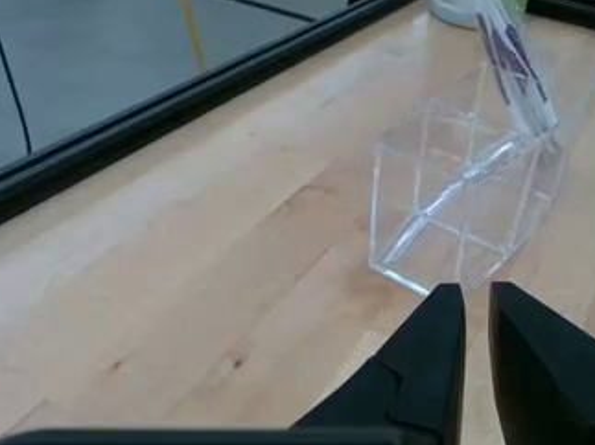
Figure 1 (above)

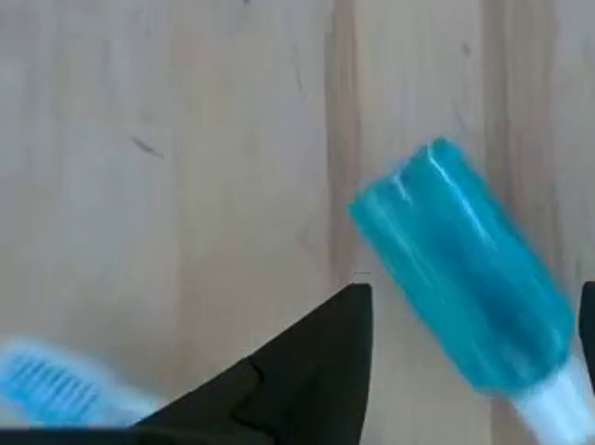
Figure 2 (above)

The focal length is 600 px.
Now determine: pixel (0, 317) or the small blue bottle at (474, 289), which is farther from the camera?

pixel (0, 317)

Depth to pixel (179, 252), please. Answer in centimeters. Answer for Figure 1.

33.6

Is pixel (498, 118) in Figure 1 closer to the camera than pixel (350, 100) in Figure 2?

No

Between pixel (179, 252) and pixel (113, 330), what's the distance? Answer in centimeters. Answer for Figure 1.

5.8

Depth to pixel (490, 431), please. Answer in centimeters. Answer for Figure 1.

23.9

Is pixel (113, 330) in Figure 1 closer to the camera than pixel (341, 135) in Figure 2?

No

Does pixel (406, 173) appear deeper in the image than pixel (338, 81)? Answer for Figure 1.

No

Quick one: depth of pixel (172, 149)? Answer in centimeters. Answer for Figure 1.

41.7

